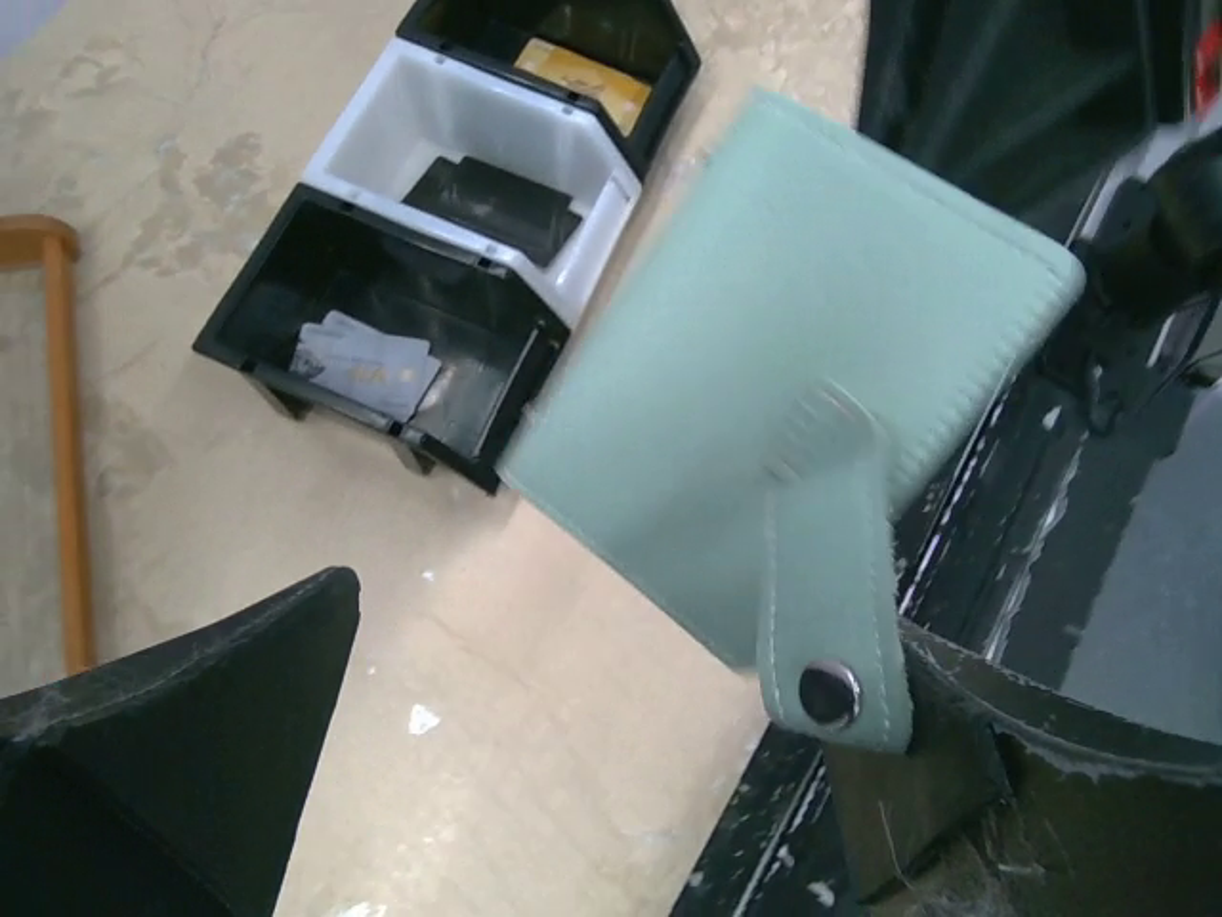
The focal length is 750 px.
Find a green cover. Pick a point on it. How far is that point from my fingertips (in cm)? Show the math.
Where the fingertips would meet: at (579, 590), depth ≈ 14.8 cm
Green cover: at (829, 314), depth ≈ 15.1 cm
Forward = object depth - fingertip depth = 15.1 - 14.8 = 0.3 cm
Right of the fingertips ≈ 5.1 cm
Down from the fingertips ≈ -5.5 cm
Total distance = √(forward² + right² + down²) = √(0.3² + 5.1² + (-5.5)²) = 7.5 cm
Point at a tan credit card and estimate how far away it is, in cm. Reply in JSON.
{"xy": [621, 94], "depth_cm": 56.5}
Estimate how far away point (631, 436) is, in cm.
16.7
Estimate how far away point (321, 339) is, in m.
0.49
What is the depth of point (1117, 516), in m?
0.51
